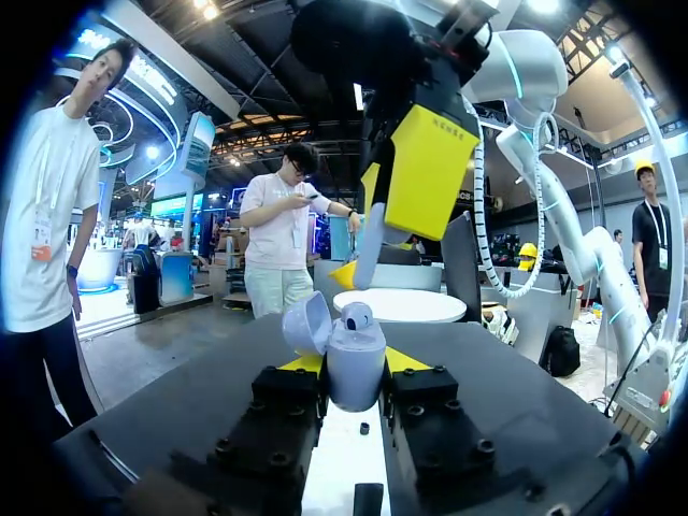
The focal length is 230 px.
From the viewpoint of this photo, point x=274, y=375 is 3.0 inches away.
As far as I can tell, point x=378, y=214 is 2.8 inches from the camera.
Point x=188, y=330 is at a depth of 73.6 inches.
Comparing how far point x=456, y=372 and point x=512, y=412 are from the camera, the nearer is point x=512, y=412.
From the viewpoint of this photo, point x=227, y=234 is 148.6 inches away.
